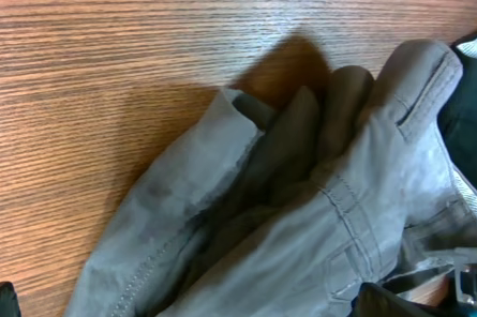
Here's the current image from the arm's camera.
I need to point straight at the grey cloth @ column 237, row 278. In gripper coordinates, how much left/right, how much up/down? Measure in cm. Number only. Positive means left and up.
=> -2.3, -4.2
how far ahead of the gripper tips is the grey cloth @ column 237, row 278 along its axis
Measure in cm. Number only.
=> 5.4
